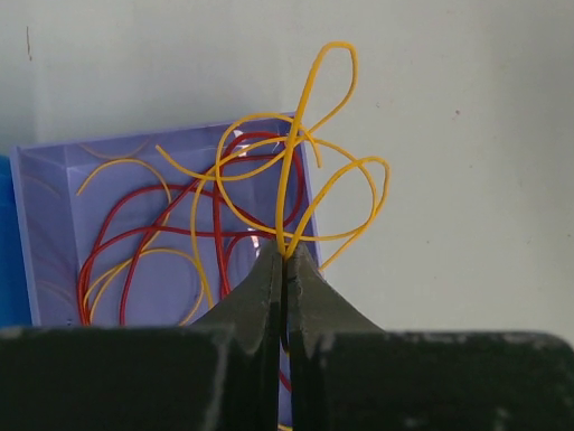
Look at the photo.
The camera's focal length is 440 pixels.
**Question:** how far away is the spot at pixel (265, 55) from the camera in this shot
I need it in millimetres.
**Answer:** ~338 millimetres

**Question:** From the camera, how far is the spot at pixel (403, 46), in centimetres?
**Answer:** ~35.6 centimetres

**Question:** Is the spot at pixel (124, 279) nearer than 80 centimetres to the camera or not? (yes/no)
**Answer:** yes

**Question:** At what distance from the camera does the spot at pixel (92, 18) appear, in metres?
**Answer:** ~0.319 metres

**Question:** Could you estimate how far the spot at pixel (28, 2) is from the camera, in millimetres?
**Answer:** ~313 millimetres

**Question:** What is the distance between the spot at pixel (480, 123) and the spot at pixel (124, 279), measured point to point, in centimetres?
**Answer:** ~31.0 centimetres

